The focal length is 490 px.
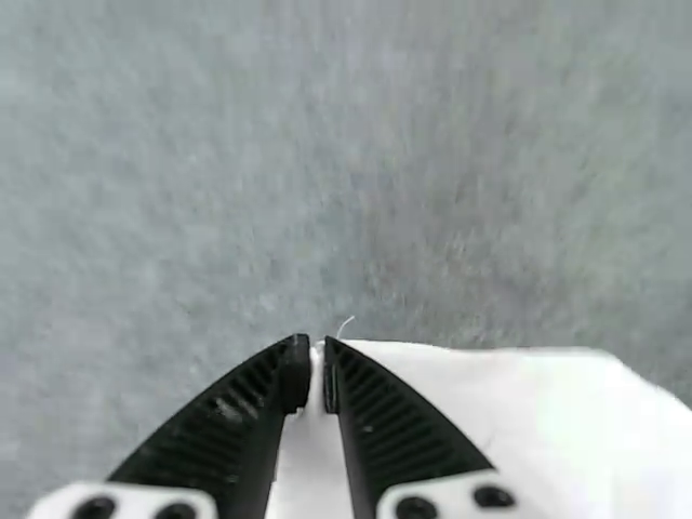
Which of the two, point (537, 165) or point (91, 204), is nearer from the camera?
point (91, 204)

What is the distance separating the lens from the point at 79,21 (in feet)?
0.715

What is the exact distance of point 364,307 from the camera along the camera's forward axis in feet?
0.752

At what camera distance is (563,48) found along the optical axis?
259mm

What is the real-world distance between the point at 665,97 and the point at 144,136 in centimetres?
27.1

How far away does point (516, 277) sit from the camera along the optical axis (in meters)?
0.244

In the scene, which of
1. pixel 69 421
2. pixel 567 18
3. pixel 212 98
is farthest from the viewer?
pixel 567 18

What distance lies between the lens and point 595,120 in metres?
0.259

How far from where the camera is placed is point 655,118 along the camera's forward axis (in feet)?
0.872

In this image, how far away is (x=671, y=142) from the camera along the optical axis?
0.266 m

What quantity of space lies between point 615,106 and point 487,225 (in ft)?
0.325

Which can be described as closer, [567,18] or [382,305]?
[382,305]

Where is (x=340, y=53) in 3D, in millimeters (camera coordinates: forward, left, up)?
(239, -3, 97)

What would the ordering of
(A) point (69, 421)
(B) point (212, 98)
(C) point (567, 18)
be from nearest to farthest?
1. (A) point (69, 421)
2. (B) point (212, 98)
3. (C) point (567, 18)

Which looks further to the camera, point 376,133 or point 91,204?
point 376,133

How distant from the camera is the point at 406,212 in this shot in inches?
9.35

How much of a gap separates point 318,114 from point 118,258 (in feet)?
0.368

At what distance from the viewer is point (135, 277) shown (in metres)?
0.213

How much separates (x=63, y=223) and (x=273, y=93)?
0.357 ft

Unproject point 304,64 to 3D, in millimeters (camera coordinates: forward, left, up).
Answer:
(236, 14, 91)

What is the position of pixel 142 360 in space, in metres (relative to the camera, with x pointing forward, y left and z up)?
(0.210, 0.082, -0.045)

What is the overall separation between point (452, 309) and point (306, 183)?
0.302 ft

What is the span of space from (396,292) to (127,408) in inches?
5.02
